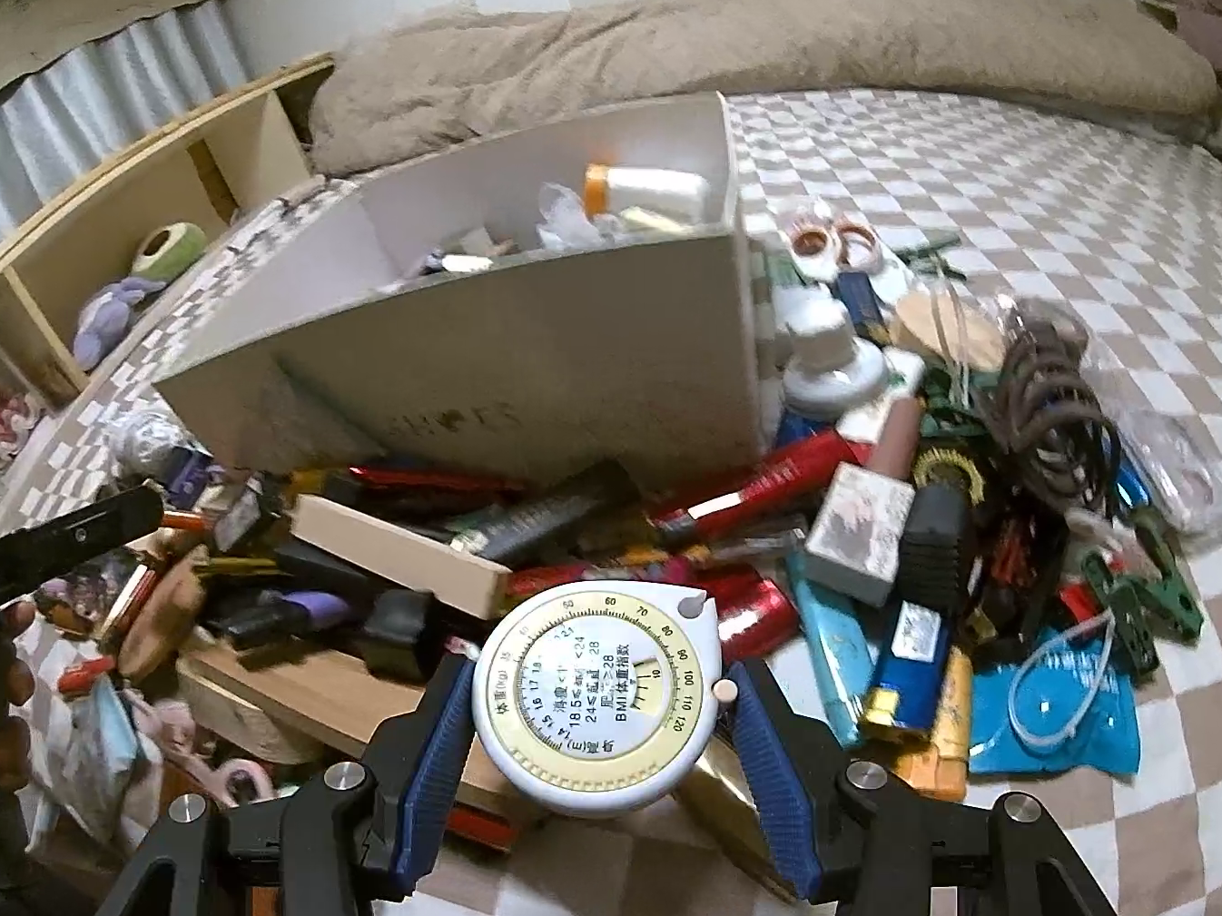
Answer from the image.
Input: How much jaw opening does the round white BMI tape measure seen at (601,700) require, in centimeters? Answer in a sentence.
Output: From the image, the width of the round white BMI tape measure seen at (601,700) is estimated at 5.0 cm.
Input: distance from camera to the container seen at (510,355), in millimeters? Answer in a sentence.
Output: The range from the camera to the container seen at (510,355) is 192 mm.
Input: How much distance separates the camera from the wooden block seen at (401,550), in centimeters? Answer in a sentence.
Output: The camera is separated from the wooden block seen at (401,550) by 19.2 cm.
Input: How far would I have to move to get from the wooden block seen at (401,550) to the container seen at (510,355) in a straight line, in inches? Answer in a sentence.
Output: The wooden block seen at (401,550) and the container seen at (510,355) sit about 3.2 in from each other.
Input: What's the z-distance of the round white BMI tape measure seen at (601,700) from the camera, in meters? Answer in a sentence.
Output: The round white BMI tape measure seen at (601,700) lies at roughly 0.105 m from the camera.
